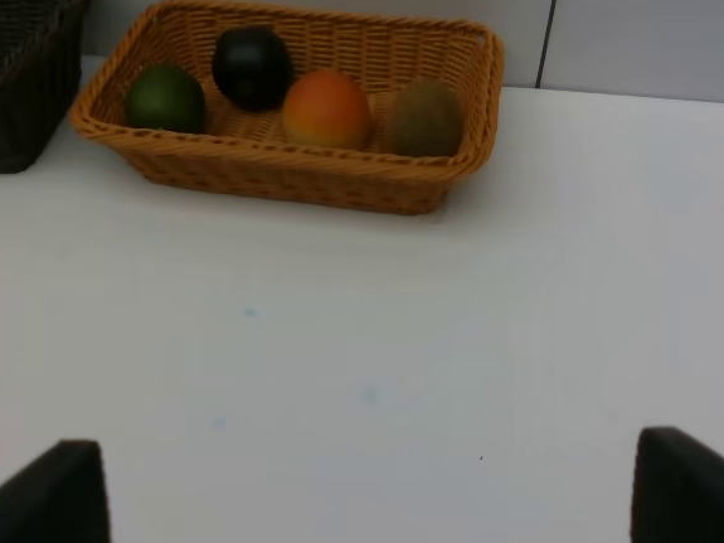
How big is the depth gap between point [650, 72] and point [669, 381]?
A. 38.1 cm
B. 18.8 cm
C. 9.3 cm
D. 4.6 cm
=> B.
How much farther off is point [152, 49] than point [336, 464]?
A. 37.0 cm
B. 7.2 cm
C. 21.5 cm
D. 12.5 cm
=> C.
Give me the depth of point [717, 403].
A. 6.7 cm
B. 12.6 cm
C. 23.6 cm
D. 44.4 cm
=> D.
